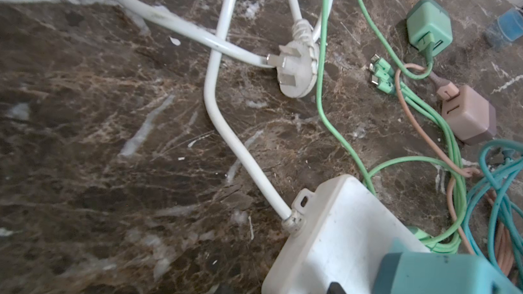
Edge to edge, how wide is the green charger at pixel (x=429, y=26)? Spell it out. fifty-six millimetres
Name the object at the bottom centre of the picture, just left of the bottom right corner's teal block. It is a white power strip with a thick white cord.
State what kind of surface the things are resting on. A dark brown marble-patterned surface
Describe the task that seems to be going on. Chargers and their cables seem to be being sorted or plugged into a power strip.
